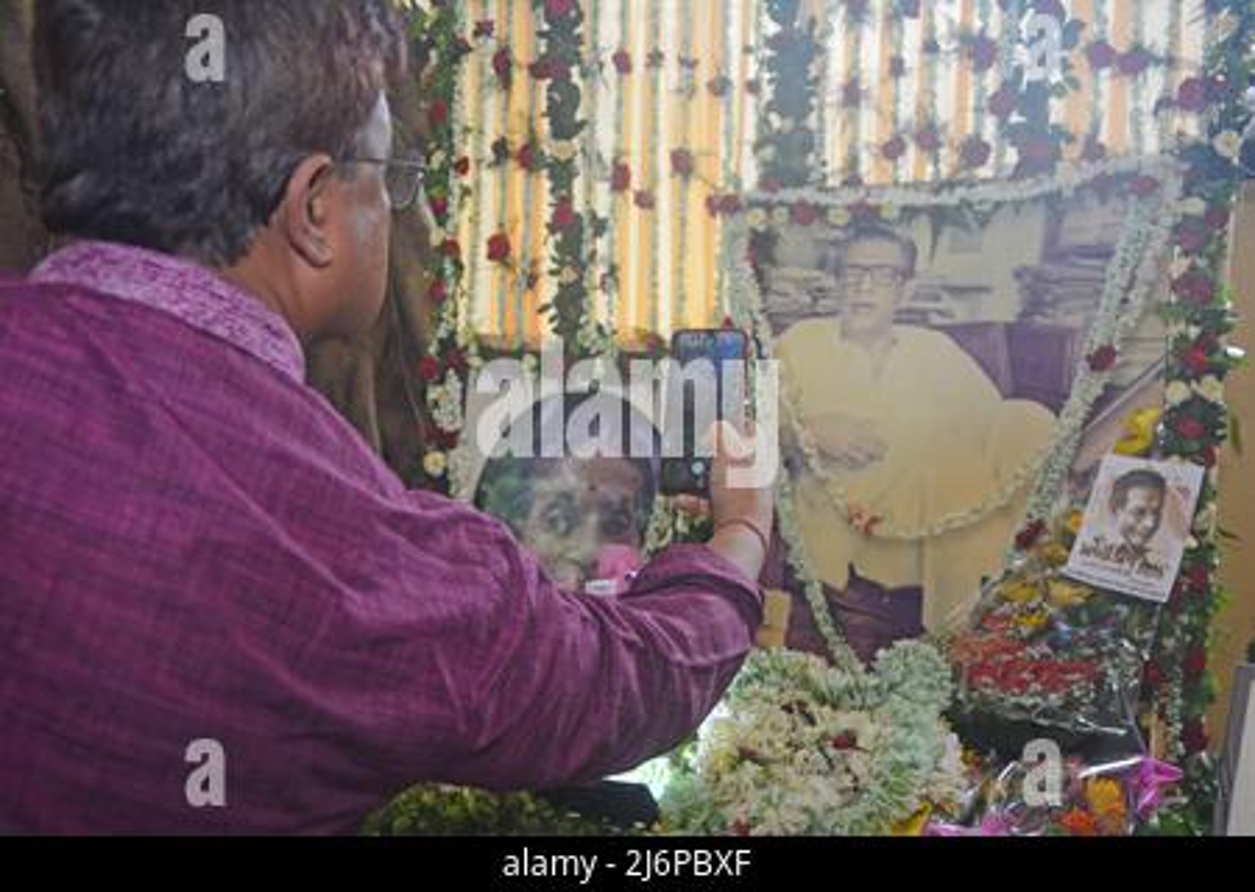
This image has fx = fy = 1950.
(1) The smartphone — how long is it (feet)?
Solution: 0.5 feet.
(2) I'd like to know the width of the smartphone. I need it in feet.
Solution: 0.2 feet.
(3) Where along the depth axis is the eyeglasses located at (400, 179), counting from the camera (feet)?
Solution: 5.2 feet.
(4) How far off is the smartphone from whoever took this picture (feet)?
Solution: 5.6 feet.
